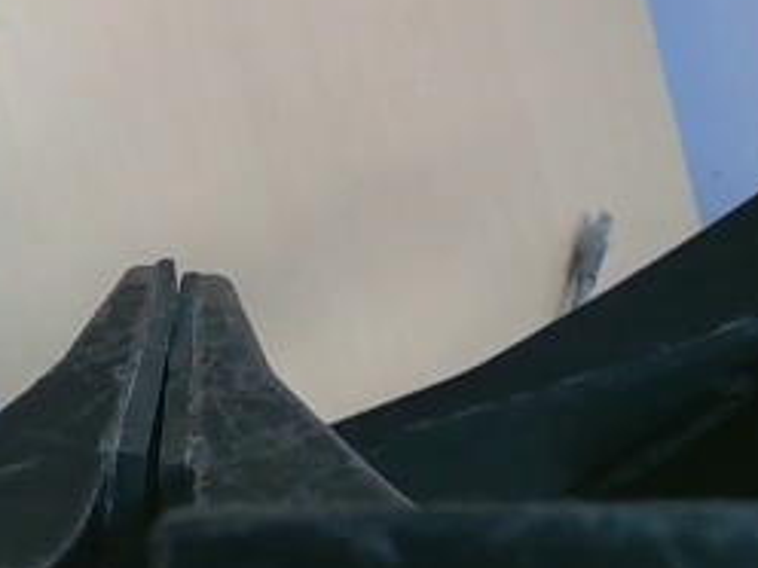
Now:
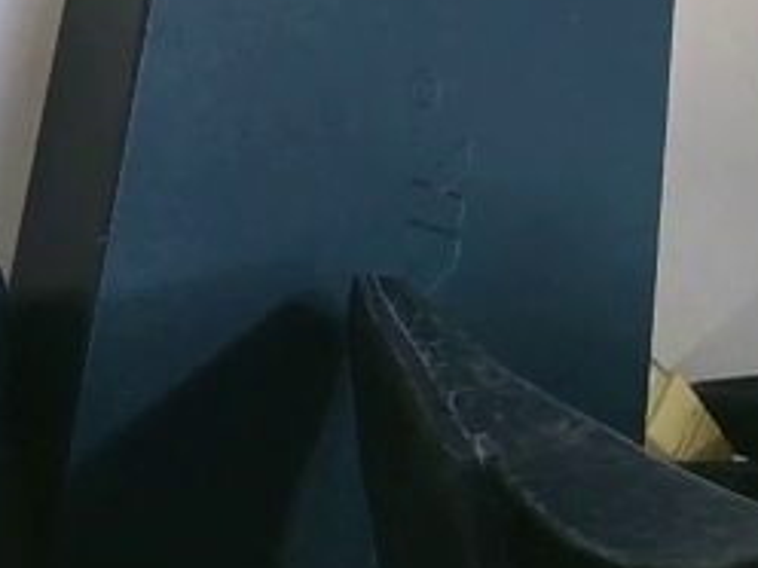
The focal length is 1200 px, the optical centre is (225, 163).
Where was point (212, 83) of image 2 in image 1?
out of view
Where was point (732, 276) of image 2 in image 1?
[66, 210]
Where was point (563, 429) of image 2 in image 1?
on the gripper
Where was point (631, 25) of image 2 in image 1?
out of view
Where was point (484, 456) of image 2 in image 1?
on the gripper
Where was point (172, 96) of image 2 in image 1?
out of view
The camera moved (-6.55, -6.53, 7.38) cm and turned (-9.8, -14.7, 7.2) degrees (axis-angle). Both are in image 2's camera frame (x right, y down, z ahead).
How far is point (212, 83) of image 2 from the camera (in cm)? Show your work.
In image 1: out of view, so can't triangulate
Depth ≈ 14.5 cm
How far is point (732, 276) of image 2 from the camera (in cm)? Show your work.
In image 1: (66, 210)
Lens distortion: small
Without the rotation = (66, 210) rotated by (9.8, 14.7, -7.2) degrees = (370, 3)
Parallax in x = 370 - 732 = -362 px
Pixels from centre = 370 - 225 = 145 px
Depth = (focal length × move right - pixels from centre × move ahead) / parallax = (1200 × (-6.55) - 145 × 7.38) / (-362) = (-7860 - 1070.1) / (-362) = -8930.1 / (-362) = 24.7 cm
